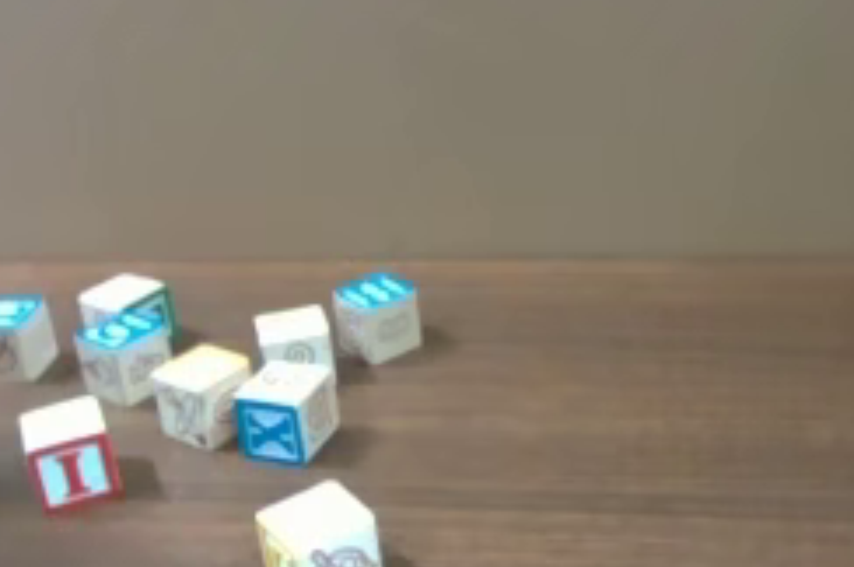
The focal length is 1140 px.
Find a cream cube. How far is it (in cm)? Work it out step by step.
Position in the image: (201, 376)
Opposite edges: (182, 438), (209, 347)
Size in the image = sqrt((209 - 182)^2 + (438 - 347)^2) = 95 px
True size: about 3.9 cm
Depth = focal length * true size / size in the image = 1140 * 3.9 / 95 = 46.8 cm
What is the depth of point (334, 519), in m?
0.38
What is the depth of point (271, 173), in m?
0.64
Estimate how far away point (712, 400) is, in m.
0.50
